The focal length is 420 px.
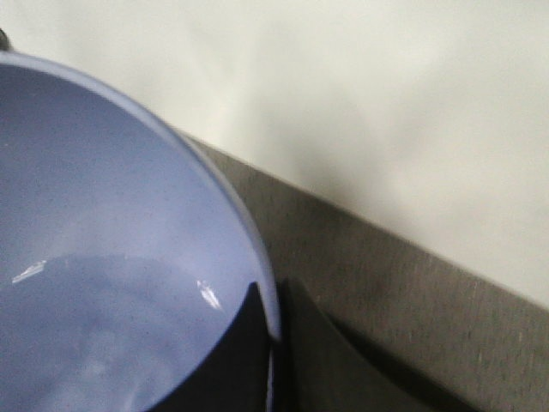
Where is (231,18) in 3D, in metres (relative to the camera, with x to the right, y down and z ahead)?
(-0.037, -0.140, 0.332)

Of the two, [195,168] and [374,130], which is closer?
[195,168]

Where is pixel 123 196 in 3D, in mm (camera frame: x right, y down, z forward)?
(-54, 0, 148)

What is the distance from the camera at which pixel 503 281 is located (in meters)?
0.356

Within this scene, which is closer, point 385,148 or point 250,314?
point 250,314

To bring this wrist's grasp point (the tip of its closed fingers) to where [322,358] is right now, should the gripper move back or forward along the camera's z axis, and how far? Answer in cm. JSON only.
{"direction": "back", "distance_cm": 4.2}

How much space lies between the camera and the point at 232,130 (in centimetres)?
43.5

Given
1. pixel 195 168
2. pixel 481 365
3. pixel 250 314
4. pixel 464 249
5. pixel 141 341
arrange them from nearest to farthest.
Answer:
pixel 250 314
pixel 195 168
pixel 141 341
pixel 481 365
pixel 464 249

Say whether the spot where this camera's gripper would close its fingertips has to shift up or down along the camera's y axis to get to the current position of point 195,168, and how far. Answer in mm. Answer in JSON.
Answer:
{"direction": "up", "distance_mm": 40}

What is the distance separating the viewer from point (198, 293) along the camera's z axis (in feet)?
0.482

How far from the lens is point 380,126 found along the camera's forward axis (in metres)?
0.320

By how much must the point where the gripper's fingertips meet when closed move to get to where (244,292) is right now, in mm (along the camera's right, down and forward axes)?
(-11, -2, 16)

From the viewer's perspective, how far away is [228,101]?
0.406 metres

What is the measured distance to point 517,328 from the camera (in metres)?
0.334

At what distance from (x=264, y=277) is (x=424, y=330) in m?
0.271

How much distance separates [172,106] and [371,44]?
0.264 metres

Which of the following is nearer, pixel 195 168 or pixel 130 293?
pixel 195 168

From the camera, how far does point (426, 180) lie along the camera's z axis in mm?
330

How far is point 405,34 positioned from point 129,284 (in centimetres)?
21.5

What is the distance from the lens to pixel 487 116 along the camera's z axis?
0.871 ft

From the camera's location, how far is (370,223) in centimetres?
40.8

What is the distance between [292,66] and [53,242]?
231 mm

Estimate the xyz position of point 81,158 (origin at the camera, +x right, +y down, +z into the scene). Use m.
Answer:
(-0.065, -0.013, 0.141)

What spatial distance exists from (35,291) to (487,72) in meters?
0.254

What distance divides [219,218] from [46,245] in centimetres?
6.7

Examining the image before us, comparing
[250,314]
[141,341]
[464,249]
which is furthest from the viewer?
[464,249]

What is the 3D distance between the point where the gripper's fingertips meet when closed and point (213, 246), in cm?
3.6
